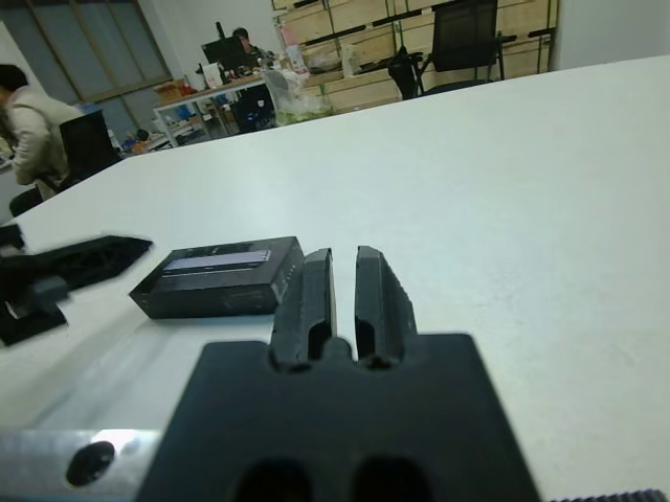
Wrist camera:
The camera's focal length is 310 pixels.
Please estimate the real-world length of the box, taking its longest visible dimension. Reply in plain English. Judging from the image, the box is about 4.5 inches long.
